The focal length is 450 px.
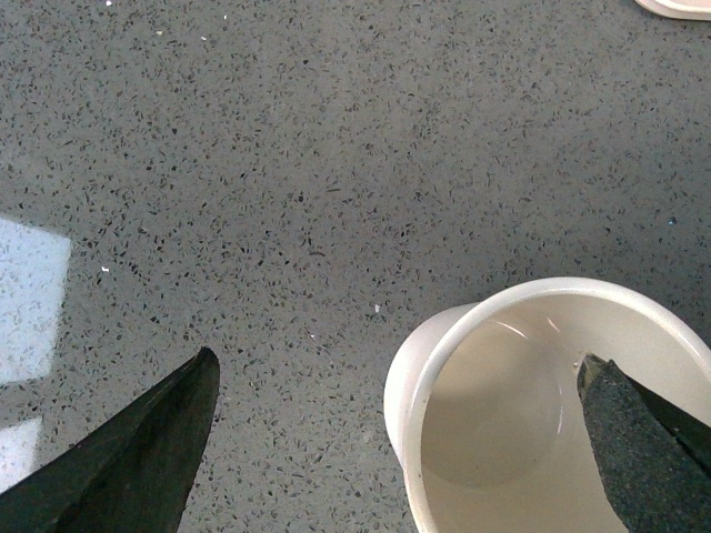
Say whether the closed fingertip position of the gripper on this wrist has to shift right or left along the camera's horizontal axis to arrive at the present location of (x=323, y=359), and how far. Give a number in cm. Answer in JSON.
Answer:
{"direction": "left", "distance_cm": 2.2}

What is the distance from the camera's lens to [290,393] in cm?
19.3

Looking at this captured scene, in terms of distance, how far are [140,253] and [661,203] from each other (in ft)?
0.81

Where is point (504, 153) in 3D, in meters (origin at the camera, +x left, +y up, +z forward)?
(-0.073, 0.058, 0.213)

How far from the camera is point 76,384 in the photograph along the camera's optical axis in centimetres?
18.9

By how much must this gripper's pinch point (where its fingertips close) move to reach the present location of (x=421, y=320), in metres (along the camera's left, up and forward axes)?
(-0.021, 0.000, 0.098)

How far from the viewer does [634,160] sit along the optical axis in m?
0.22

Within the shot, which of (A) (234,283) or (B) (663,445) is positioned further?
(A) (234,283)

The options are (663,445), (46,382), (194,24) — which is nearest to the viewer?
(663,445)

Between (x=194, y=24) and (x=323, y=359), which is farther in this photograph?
(x=194, y=24)

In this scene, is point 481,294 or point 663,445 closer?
point 663,445

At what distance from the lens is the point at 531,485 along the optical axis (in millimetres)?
187

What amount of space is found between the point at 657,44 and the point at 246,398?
0.881 feet

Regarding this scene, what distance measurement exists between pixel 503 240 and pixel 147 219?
0.539 ft

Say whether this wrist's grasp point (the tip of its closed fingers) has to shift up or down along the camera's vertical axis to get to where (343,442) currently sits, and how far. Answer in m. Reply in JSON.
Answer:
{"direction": "down", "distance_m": 0.052}

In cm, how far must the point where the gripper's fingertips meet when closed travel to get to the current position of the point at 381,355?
9.7

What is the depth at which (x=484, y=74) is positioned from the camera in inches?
8.64

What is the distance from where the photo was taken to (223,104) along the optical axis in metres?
0.21

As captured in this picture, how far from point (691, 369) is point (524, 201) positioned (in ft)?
0.36

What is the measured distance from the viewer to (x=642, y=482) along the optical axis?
8.1 cm

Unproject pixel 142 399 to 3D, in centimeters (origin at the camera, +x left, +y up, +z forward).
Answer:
(3.9, -2.3, 8.1)

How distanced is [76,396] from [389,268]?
5.78 inches

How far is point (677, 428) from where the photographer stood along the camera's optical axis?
7.5 centimetres

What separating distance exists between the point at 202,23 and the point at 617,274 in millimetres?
235

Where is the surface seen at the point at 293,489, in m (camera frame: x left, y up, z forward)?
(0.026, -0.092, 0.187)

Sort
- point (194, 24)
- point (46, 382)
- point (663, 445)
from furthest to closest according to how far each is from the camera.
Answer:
point (194, 24), point (46, 382), point (663, 445)

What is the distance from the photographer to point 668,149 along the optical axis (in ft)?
0.72
